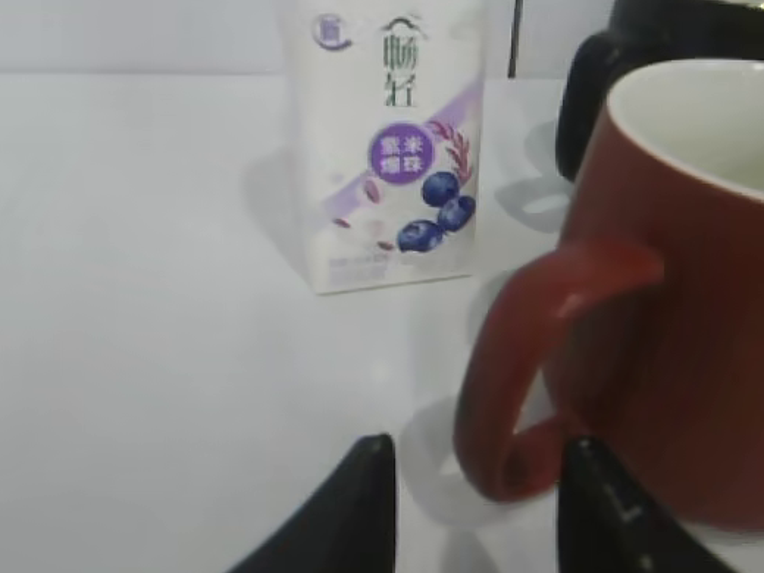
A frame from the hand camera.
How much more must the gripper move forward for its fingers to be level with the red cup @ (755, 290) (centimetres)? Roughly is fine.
2 centimetres
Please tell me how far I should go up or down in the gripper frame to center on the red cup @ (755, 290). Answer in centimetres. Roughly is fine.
3 centimetres up
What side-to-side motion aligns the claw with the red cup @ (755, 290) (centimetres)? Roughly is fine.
5 centimetres right
